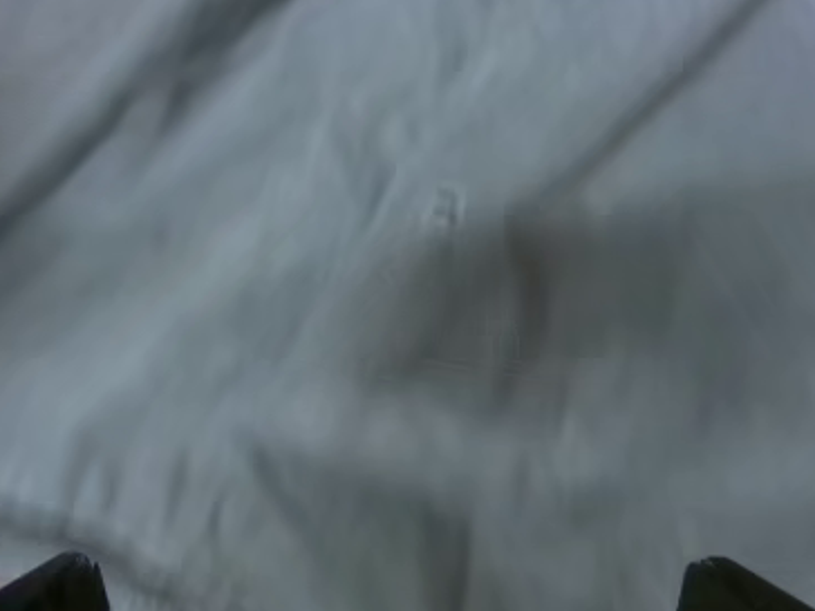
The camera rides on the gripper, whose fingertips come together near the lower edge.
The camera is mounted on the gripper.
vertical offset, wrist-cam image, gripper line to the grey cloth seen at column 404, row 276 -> up by 0.6 centimetres
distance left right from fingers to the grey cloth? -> right by 0.3 centimetres
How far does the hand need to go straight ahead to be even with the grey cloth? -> 10.3 centimetres
